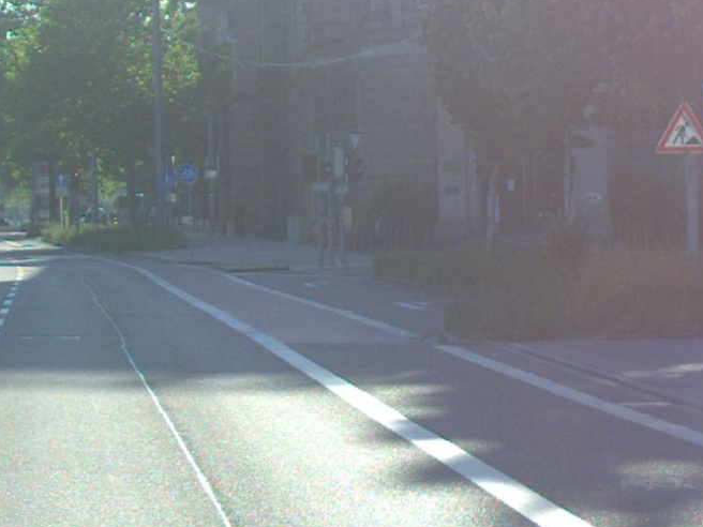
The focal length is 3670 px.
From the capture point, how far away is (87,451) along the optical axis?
22312 mm

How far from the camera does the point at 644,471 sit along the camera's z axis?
20.7m

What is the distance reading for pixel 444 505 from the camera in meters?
18.6

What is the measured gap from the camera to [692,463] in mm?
21506

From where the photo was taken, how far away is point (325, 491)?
63.3ft

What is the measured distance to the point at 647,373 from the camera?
106 ft

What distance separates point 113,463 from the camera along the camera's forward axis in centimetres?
2128

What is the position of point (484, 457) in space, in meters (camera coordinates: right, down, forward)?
(0.80, 1.16, 22.02)

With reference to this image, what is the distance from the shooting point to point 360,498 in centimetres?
1889

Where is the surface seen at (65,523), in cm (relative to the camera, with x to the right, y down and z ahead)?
(-136, 123, 1744)

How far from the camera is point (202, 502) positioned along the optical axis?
18781 mm
